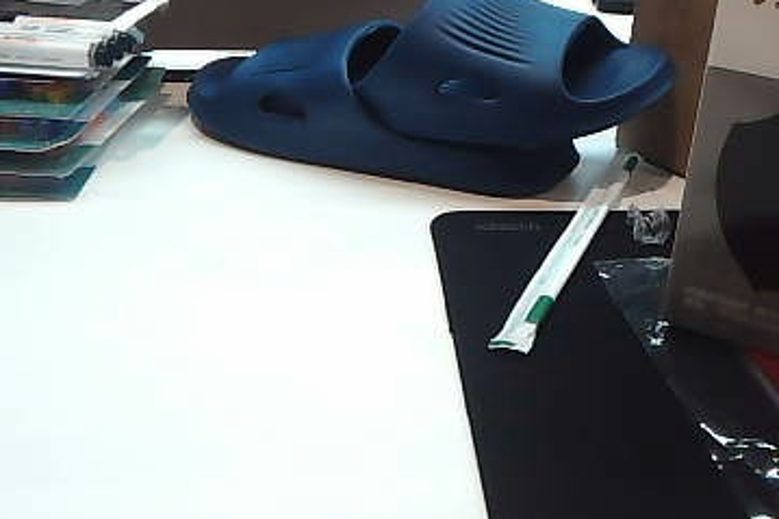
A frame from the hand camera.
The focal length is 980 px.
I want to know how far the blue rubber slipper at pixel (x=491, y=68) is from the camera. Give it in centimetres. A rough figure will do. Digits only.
56
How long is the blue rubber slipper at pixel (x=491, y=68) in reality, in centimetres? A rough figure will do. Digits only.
14
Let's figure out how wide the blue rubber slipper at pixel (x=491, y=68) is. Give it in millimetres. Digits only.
95
